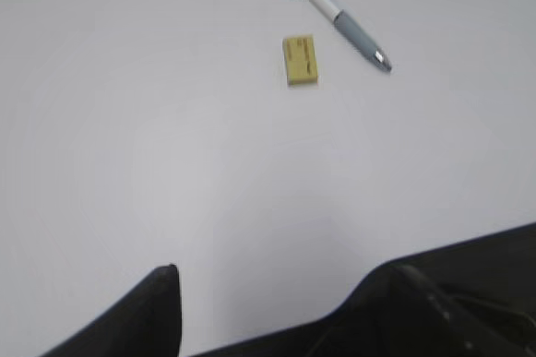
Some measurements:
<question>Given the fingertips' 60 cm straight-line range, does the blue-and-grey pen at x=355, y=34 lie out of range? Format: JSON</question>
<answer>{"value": false}</answer>
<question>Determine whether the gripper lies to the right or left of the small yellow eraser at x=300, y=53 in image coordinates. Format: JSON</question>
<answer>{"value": "left"}</answer>
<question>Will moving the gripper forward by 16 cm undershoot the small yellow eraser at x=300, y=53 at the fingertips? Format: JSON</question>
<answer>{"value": true}</answer>
